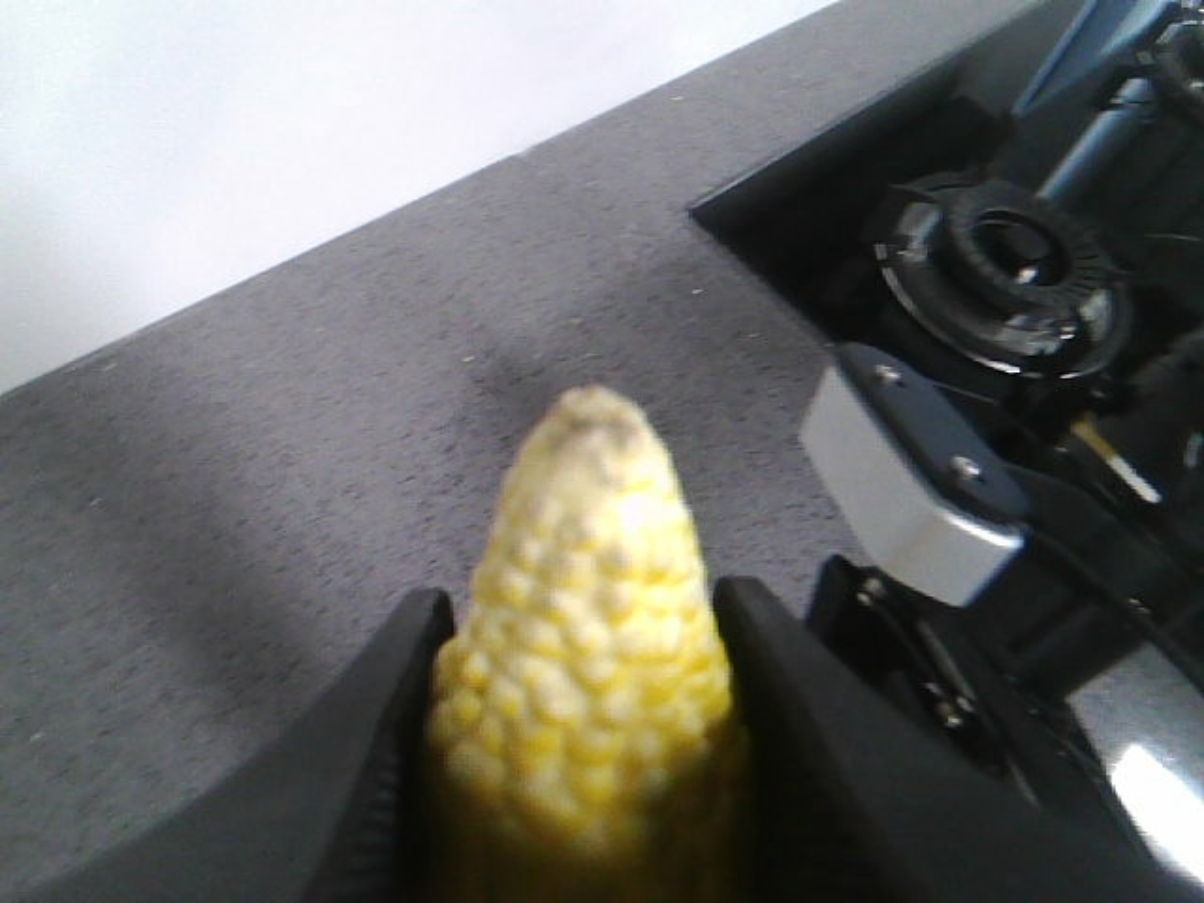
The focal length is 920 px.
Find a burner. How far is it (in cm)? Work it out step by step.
Location: (984, 262)
Opposite edges: (886, 202), (1118, 349)
Size in pixels = sqrt((1118 - 886)**2 + (349 - 202)**2) = 275 px
Actual size ~ 17.7 cm
Depth = focal length * actual size / size in pixels = 920 * 17.7 / 275 = 59.2 cm
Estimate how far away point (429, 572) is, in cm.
44.6
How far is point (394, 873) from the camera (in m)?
0.09
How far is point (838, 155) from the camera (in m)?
0.67
